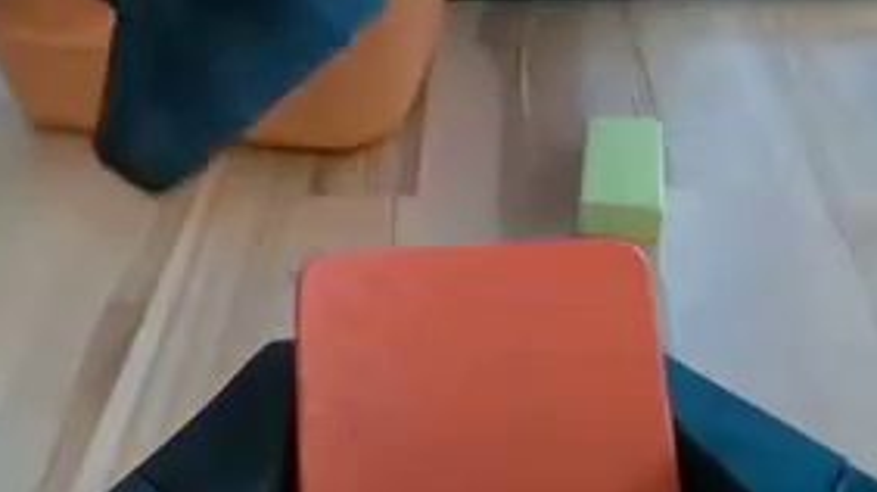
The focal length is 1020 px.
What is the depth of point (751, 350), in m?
0.32
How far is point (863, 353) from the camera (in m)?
0.31
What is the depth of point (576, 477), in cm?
7.9
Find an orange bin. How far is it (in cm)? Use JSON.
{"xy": [41, 20], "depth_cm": 43.4}
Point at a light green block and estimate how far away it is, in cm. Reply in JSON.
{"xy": [623, 135], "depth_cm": 39.4}
